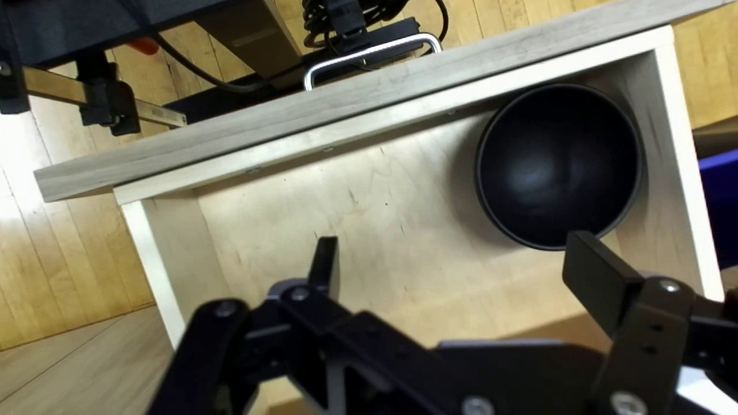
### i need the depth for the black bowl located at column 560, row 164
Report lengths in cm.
34.6 centimetres

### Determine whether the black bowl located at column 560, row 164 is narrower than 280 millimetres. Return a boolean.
True

